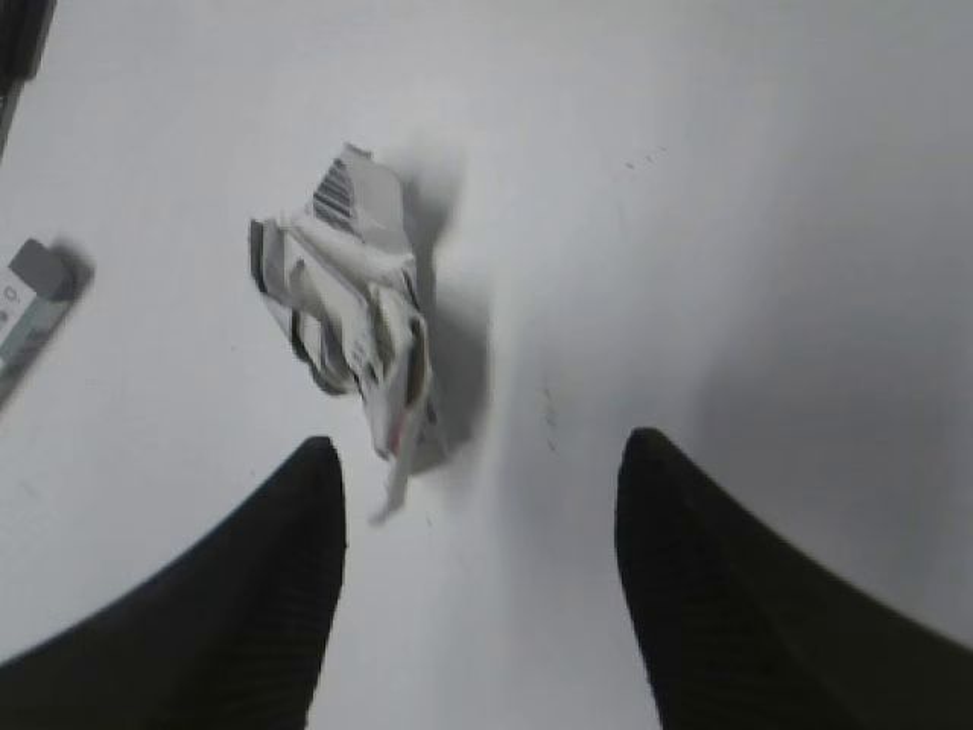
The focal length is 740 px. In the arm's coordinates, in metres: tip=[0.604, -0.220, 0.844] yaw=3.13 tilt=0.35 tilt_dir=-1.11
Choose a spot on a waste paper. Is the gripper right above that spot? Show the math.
Waste paper: pixel (353, 326)
Going straight down, the gripper lands at: (516, 416)
Gap right in the picture ~ -0.038 m
Gap up in the picture ~ 0.022 m
Picture right, in the arm's axes = (cos(yaw), sin(yaw)) = (cos(3.13), sin(3.13)) = (-1.000, 0.012)
Picture up, in the arm's axes = (-sin(yaw), cos(yaw)) = (-0.012, -1.000)
Move = gap right * picture right + gap up * picture up = -0.038 * (-1.000, 0.012) + 0.022 * (-0.012, -1.000) = (0.038, -0.022) m
Goal = tip + move = (0.604, -0.220) + (0.038, -0.022) = (0.642, -0.242) m
Length of the move = sqrt(0.038**2 + (-0.022)**2) = 0.044 m
Lined up (within 0.02 m)? 0.044 >= 0.02, so no
